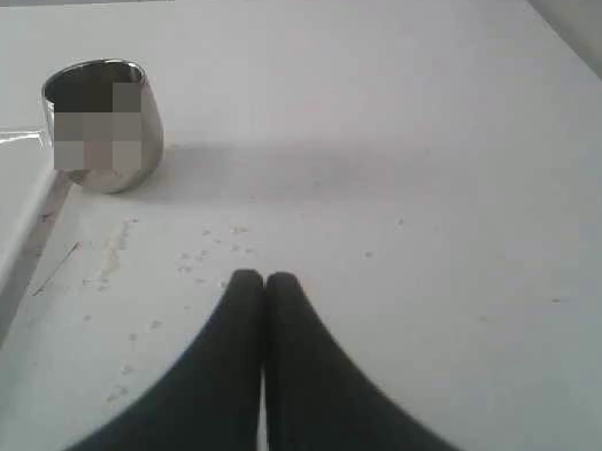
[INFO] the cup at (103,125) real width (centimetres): 7.3
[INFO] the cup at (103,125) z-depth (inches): 14.8
